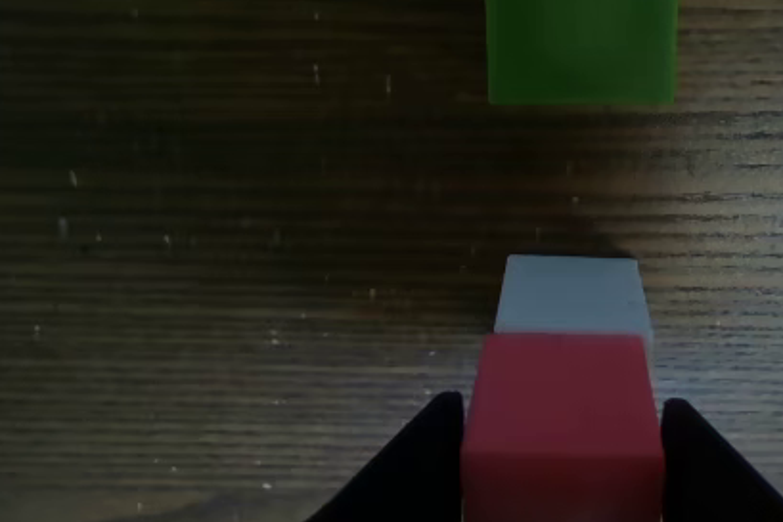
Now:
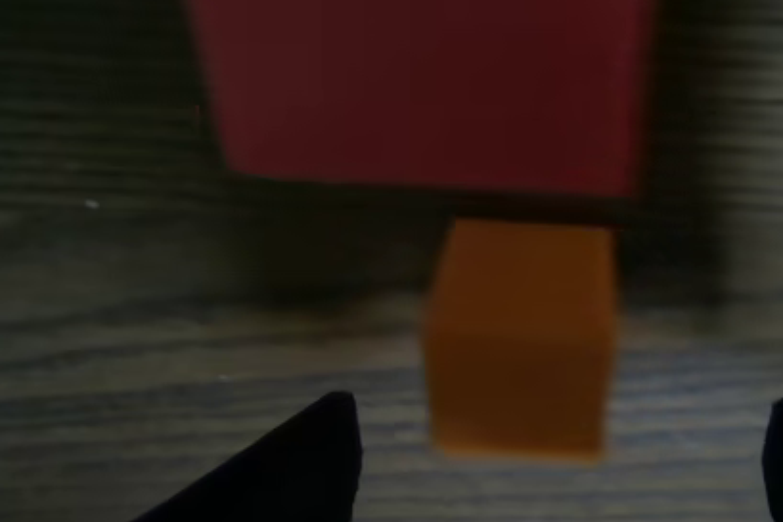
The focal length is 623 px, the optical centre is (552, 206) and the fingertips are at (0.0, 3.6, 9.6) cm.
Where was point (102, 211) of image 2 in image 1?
[273, 490]
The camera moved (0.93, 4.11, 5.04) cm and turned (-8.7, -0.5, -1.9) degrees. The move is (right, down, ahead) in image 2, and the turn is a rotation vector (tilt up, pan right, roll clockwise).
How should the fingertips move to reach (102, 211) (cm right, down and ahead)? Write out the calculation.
Same point in image 1: (273, 490)
Lens distortion: small
Corrected for the turn = (273, 490) rotated by (8.7, 0.5, 1.9) degrees = (287, 373)
Shift in x = 287 − 102 = 185 px
Pixels from centre = 287 − 552 = -265 px
Depth = (focal length × move right − pixels from centre × move ahead) ÷ shift = (623 × 0.93 − (-265) × 5.04) ÷ 185 = (579.39 − (-1335.6)) ÷ 185 = 1914.99 ÷ 185 = 10.4 cm
Right of the camera = (x − centre x) × depth ÷ focal length = (102 − 552) × 10.4 ÷ 623 = -7.5 cm
Down from the camera = (y − centre y) × depth ÷ focal length = (211 − 206) × 10.4 ÷ 623 = 0.1 cm
Offset = (right, down, depth) − fingertips = (-7.5, 0.1, 10.4) − (0.0, 3.6, 9.6) = (-7.5, -3.5, 0.8) cm
If I closed now, would that point be between the fingertips? no
